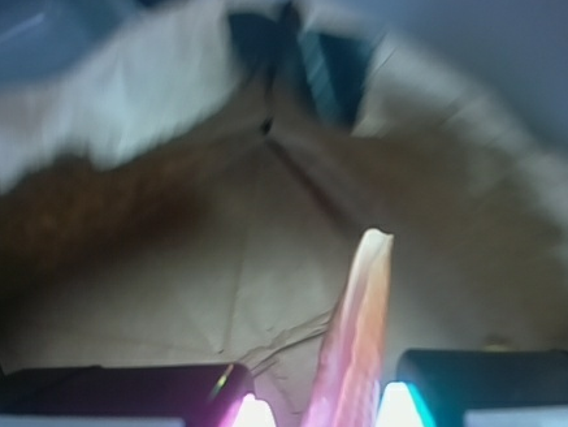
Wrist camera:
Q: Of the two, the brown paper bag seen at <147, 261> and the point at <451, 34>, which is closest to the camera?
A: point at <451, 34>
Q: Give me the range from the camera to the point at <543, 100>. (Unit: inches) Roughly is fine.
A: 5
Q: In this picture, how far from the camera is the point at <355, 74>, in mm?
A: 104
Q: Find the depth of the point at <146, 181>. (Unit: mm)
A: 196
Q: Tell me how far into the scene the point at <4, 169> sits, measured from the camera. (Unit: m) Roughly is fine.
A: 0.09
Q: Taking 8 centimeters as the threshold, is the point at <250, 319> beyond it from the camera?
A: Yes
